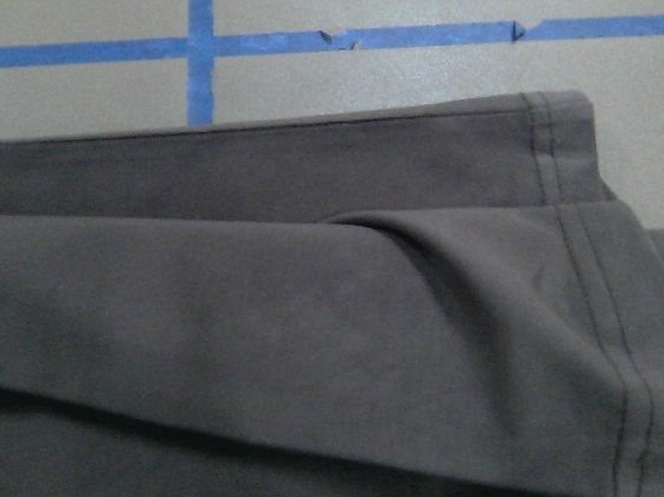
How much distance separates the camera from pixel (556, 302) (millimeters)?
~185 mm

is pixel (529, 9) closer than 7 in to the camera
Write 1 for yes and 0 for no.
0

